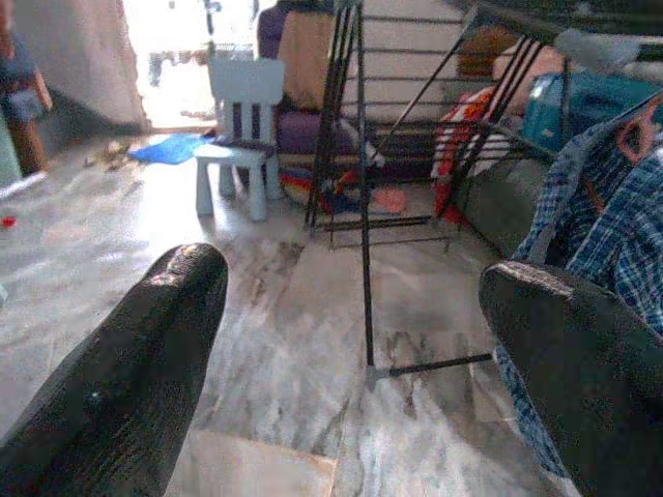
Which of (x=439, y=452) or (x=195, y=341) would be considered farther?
(x=439, y=452)

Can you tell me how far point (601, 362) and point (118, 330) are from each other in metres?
0.075

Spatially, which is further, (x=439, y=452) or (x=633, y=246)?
(x=439, y=452)

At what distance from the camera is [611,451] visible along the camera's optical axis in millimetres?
63

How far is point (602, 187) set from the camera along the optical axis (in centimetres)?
51.6

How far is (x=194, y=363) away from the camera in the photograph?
3.23 inches

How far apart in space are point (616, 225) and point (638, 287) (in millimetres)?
70

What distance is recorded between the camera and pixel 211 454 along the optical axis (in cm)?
91.5

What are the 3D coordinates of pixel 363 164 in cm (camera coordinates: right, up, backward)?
(6.9, 20.3, -100.7)

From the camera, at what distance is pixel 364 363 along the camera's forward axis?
3.830 feet

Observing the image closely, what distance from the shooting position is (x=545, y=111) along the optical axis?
4.355 ft

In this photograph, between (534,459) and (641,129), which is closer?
(641,129)

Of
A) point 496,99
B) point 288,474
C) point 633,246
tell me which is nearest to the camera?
point 633,246

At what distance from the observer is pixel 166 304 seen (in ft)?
0.235

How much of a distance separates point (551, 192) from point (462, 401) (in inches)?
27.53

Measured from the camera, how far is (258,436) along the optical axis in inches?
37.72

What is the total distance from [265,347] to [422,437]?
0.485 meters

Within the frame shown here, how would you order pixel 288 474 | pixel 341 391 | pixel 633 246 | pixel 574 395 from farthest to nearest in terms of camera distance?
pixel 341 391, pixel 288 474, pixel 633 246, pixel 574 395

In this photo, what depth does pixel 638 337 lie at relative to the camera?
0.063 m

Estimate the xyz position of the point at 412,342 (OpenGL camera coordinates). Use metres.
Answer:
(0.234, -0.278, -1.252)

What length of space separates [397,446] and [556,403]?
981 mm

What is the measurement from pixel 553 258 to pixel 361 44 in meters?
0.675

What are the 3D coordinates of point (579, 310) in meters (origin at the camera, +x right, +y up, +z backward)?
(0.042, -0.010, -0.072)
